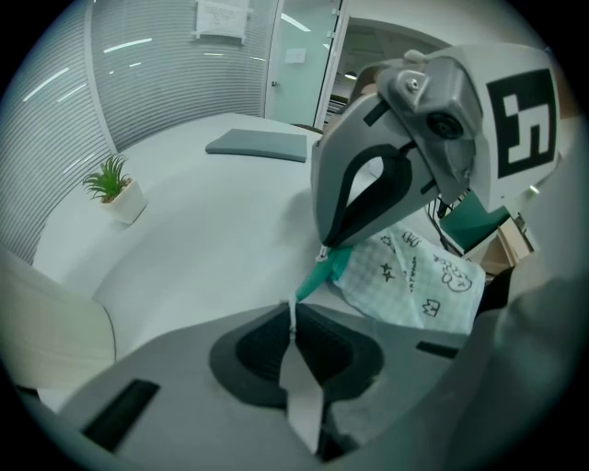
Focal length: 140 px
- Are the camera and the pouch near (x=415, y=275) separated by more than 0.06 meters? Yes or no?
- Yes
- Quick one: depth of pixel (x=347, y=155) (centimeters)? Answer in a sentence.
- The range from the camera to pixel (x=347, y=155) is 6.9 centimeters.
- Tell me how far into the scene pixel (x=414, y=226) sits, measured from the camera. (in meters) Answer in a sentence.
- From the viewpoint of this photo, pixel (x=414, y=226) is 0.191 meters away.
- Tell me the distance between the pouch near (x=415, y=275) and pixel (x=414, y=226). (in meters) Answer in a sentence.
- The distance separating the pouch near (x=415, y=275) and pixel (x=414, y=226) is roughly 0.128 meters.
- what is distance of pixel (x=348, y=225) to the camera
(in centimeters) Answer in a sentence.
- From the viewpoint of this photo, pixel (x=348, y=225) is 11.0 centimeters away.
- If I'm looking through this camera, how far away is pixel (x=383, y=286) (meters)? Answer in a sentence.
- In this image, the depth of pixel (x=383, y=286) is roughly 0.102 meters.
